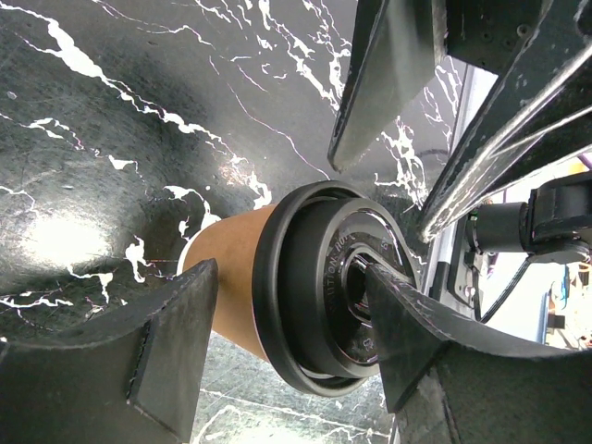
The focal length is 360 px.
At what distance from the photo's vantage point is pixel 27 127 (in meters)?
0.156

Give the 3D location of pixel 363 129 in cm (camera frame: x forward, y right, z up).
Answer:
(16.0, 3.0, 4.3)

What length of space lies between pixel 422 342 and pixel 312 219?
0.062 m

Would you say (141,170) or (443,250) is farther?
(443,250)

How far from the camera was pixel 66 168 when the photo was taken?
166mm

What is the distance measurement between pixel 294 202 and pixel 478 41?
0.351 feet

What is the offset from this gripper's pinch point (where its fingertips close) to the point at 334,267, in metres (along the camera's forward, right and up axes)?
(-0.017, 0.015, 0.004)

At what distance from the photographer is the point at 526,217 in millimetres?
412

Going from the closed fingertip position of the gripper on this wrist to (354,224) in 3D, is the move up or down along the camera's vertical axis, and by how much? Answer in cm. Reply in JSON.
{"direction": "up", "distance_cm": 2.0}

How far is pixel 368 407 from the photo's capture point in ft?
1.038

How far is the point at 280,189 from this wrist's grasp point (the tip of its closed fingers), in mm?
116

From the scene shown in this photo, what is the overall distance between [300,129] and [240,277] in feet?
0.538

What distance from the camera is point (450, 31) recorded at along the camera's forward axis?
159mm

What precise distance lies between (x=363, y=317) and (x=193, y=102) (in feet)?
0.514

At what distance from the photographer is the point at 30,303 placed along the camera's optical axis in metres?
0.155

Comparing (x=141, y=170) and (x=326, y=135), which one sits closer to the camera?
(x=141, y=170)

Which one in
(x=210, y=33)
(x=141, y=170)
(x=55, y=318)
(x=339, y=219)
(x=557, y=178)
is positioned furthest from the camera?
(x=557, y=178)

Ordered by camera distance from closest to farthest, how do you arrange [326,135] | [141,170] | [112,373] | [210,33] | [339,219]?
1. [112,373]
2. [339,219]
3. [141,170]
4. [210,33]
5. [326,135]

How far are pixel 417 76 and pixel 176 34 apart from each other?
138 mm

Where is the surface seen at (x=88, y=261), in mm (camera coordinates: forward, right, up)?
(171, -100, -17)

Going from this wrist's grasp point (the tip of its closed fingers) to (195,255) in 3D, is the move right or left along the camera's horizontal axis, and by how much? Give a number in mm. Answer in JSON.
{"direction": "left", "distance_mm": 50}

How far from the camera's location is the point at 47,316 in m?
0.159

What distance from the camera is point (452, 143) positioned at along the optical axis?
0.461 metres

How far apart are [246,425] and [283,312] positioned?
14.3cm

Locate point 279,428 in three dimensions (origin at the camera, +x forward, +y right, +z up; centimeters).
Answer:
(24.7, -1.2, -14.0)

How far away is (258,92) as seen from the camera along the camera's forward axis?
9.66 inches

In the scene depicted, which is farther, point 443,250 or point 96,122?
point 443,250
